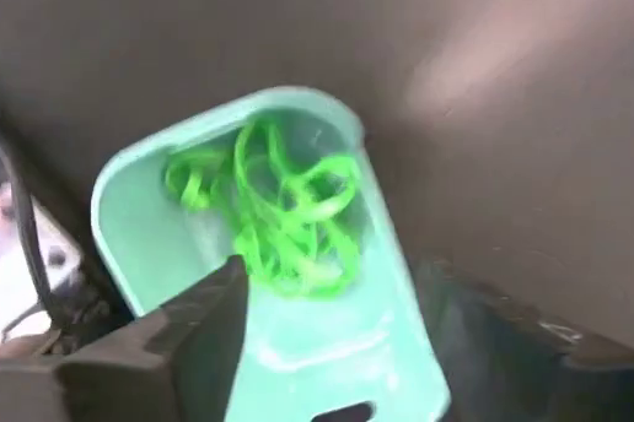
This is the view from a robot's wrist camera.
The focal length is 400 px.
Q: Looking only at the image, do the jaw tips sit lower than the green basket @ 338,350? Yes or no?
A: No
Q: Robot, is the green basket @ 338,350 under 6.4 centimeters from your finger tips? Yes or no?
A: No
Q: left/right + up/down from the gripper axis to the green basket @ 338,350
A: Right by 1.1 centimeters and down by 9.1 centimeters
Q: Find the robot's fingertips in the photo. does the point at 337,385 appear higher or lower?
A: Lower
